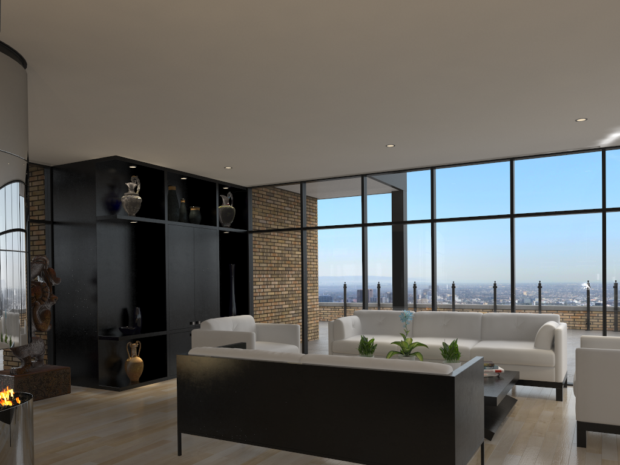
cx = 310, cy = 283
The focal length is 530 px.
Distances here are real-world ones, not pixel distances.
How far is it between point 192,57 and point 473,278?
15.1 ft

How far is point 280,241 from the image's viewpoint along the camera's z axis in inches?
323

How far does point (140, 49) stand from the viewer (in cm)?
333

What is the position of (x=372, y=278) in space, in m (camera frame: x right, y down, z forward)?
(0.88, -0.07, 7.48)

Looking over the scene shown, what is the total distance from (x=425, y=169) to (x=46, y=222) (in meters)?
4.89

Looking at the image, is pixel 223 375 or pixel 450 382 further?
pixel 223 375

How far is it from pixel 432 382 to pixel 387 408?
1.05 feet

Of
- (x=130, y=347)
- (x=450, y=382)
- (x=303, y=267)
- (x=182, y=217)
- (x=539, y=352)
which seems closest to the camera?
(x=450, y=382)

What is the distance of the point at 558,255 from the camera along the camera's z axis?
20.8ft

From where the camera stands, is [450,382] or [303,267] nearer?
[450,382]

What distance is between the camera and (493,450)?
13.0 ft

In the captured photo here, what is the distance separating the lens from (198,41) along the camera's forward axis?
323cm

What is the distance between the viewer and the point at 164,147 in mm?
5827

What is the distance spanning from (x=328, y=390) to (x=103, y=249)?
4.19 m

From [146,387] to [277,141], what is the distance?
10.7ft

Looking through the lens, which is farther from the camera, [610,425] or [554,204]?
[554,204]

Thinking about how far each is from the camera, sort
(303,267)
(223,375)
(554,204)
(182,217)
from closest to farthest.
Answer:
(223,375)
(554,204)
(182,217)
(303,267)

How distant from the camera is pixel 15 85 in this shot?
3316 millimetres

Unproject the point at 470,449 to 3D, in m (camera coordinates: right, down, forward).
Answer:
(0.98, 1.02, 3.27)

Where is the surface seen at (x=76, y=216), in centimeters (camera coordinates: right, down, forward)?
(-284, -82, 651)

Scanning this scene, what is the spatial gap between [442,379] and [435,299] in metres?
4.17

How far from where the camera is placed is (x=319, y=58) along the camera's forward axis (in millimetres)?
3502

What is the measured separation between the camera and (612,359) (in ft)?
12.8
